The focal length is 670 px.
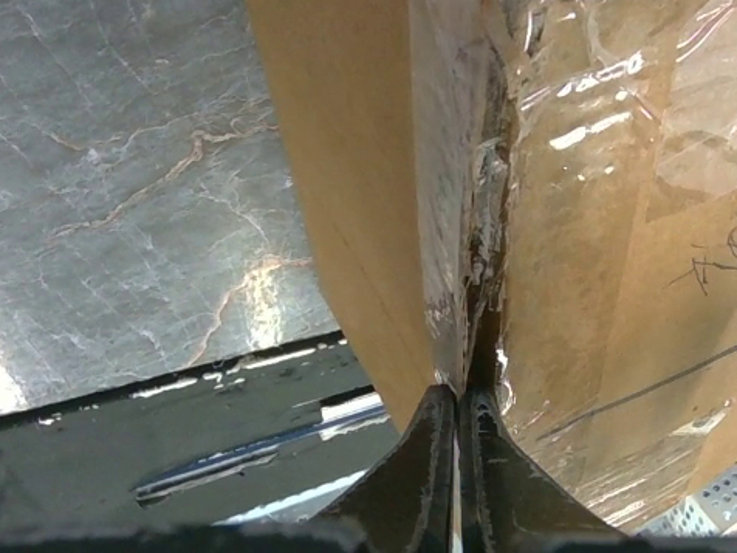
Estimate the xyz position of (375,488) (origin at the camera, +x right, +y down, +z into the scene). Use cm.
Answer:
(0.1, 2.8, 8.7)

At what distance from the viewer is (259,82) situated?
9.64 inches

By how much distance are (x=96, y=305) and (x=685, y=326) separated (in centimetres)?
21.9

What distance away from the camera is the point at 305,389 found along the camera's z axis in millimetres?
353

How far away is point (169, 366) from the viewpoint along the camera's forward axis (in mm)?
308

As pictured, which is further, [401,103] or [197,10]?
[197,10]

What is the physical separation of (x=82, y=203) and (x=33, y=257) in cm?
2.7

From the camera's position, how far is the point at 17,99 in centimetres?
22.0

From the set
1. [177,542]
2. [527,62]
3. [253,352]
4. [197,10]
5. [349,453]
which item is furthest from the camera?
[349,453]

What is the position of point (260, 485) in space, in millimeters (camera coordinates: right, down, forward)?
(-59, 117, 382)

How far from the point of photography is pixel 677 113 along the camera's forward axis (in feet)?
0.325

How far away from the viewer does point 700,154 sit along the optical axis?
0.352 ft

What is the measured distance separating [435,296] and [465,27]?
0.052 meters

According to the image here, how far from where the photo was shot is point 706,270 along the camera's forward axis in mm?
132

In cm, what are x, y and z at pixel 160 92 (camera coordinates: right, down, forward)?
(-6.7, -6.0, 23.4)

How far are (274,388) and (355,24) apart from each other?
24.7cm

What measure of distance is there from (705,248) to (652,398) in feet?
0.158

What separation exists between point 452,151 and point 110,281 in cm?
20.4

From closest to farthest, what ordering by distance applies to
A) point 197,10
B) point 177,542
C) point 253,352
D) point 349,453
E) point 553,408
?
point 177,542
point 553,408
point 197,10
point 253,352
point 349,453

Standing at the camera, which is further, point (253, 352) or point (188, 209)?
point (253, 352)

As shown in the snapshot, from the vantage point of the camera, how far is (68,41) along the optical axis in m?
0.215

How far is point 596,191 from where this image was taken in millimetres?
104

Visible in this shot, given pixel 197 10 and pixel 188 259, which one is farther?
pixel 188 259
